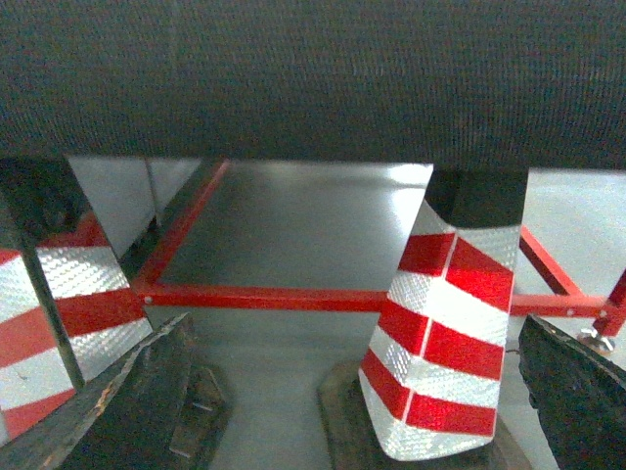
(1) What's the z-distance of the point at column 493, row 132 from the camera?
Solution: about 12.6 cm
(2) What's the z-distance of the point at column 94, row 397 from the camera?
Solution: about 7.4 cm
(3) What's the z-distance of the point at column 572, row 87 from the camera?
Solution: about 11.7 cm
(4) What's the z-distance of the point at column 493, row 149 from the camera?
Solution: about 13.1 cm
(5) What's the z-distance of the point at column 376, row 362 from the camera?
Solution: about 72.2 cm
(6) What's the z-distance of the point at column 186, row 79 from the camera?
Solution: about 11.9 cm
